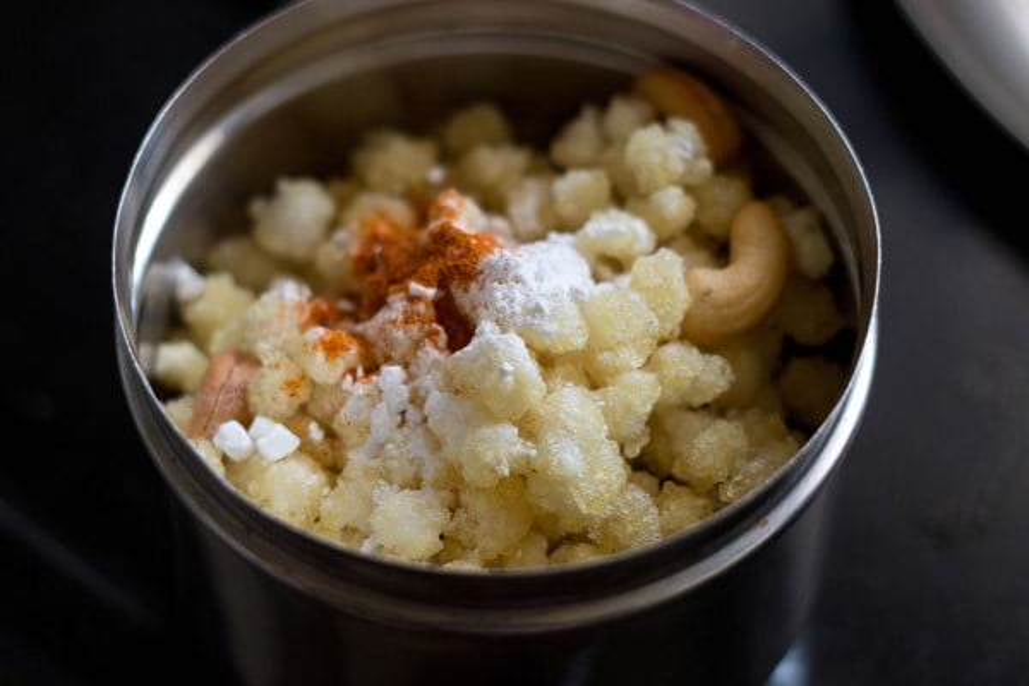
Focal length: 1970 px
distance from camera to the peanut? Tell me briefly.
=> About 298 millimeters.
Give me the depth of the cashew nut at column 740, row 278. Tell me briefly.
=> Approximately 299 millimeters.
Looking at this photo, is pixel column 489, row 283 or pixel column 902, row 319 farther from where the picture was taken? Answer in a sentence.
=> Pixel column 902, row 319 is further away.
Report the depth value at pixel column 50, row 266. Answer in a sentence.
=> It's roughly 380 millimeters from the lens.
